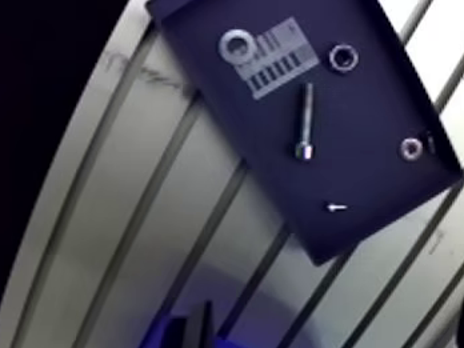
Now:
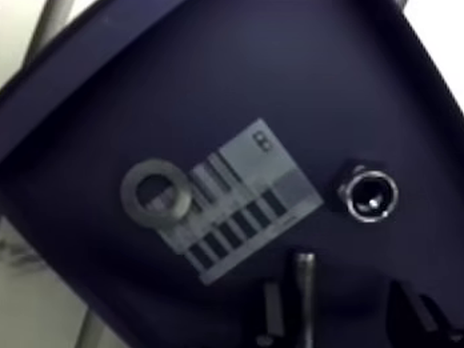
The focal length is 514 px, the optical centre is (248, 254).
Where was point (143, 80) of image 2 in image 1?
out of view
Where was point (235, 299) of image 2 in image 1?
[270, 109]
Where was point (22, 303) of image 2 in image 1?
[147, 105]
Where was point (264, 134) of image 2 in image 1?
[293, 24]
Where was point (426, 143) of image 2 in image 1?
[374, 38]
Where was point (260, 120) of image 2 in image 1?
[292, 17]
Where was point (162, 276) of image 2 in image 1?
[233, 92]
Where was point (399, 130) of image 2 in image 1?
[360, 30]
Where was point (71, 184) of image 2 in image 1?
[193, 38]
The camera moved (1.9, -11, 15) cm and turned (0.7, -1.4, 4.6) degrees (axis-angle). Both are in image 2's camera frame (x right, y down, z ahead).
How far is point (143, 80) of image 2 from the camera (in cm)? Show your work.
Same point in image 1: out of view, so can't triangulate
Depth by eye ≈ 15.1 cm
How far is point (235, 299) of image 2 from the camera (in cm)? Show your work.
Same point in image 1: (270, 109)
Lens distortion: too large to triangulate
Depth by eye ≈ 18.2 cm
